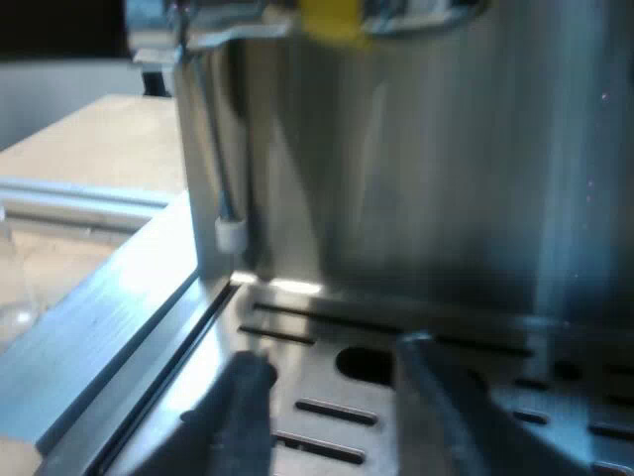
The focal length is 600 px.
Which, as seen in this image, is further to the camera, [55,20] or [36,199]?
[36,199]

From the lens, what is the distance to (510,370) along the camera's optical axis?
22.3 cm

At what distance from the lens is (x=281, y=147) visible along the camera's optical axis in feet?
0.794

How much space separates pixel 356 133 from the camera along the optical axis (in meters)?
0.229

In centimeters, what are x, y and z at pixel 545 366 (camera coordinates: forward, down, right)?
(22.4, 4.3, 8.0)

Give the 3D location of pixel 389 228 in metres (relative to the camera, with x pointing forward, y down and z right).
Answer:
(0.245, -0.008, 0.026)

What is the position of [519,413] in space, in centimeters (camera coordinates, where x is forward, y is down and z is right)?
(20.7, 5.6, 6.6)

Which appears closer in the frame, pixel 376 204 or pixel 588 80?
pixel 588 80

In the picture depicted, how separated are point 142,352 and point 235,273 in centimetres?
5.5

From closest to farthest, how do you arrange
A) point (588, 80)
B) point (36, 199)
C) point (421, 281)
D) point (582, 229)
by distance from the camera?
point (588, 80) → point (582, 229) → point (421, 281) → point (36, 199)

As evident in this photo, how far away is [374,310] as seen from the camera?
256 mm

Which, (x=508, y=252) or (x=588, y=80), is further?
(x=508, y=252)

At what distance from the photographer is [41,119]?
1.268 metres

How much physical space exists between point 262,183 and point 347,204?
0.123ft

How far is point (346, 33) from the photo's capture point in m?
0.144

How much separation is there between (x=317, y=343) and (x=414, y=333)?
0.129 feet

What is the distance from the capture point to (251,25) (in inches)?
5.92

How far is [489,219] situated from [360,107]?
0.211 feet

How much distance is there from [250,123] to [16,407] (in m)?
0.140

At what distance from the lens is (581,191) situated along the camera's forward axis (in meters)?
0.213

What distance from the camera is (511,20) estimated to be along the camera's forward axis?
19.4 centimetres

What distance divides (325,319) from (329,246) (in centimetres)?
3.1

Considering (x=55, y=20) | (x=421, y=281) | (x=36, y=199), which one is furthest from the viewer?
(x=36, y=199)
